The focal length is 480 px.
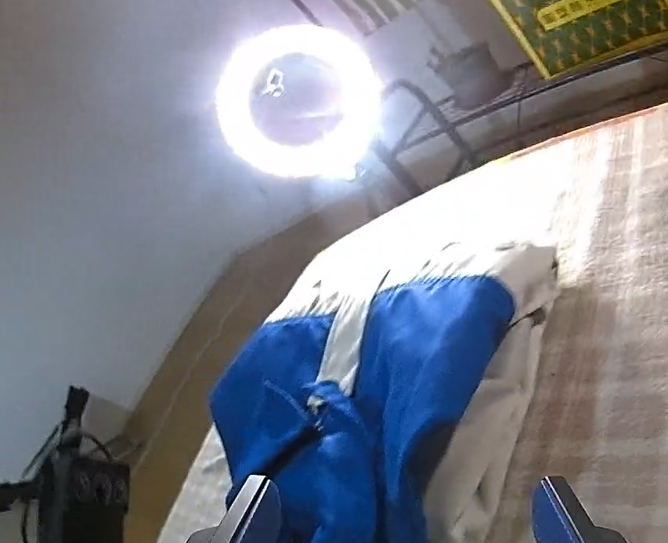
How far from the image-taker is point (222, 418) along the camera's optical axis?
0.472 m

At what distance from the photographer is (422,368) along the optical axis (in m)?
0.286

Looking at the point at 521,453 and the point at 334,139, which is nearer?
the point at 521,453

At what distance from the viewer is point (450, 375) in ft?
0.906

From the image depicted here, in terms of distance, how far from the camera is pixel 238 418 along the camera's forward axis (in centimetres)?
45.7

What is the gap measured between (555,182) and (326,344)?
280mm

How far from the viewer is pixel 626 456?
212 mm

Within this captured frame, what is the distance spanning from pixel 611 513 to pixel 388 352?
0.181m

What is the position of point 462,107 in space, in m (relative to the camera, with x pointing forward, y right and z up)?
(1.154, 0.309, 0.426)

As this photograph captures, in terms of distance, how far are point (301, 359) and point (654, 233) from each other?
319mm

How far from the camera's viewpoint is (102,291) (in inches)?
99.71

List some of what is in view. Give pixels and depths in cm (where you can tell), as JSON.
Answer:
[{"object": "folded blue-and-white jacket", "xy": [383, 402], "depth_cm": 31.3}, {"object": "glowing ring light", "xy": [297, 100]}]

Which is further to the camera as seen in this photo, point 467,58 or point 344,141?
point 467,58

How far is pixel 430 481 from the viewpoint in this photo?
0.266 metres

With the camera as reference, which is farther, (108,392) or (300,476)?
(108,392)

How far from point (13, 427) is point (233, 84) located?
7.961ft

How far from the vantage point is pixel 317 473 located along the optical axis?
0.316 m

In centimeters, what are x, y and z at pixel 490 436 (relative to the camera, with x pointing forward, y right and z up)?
(26.6, 9.3, -9.7)
